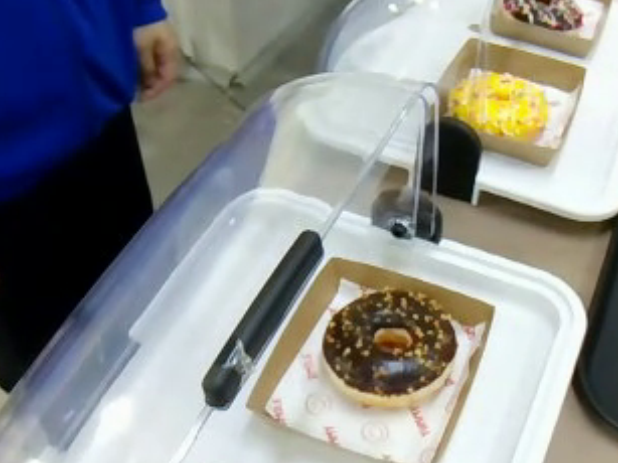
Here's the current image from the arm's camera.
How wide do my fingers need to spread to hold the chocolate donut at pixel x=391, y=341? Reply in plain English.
The breadth of the chocolate donut at pixel x=391, y=341 is about 9.2 cm.

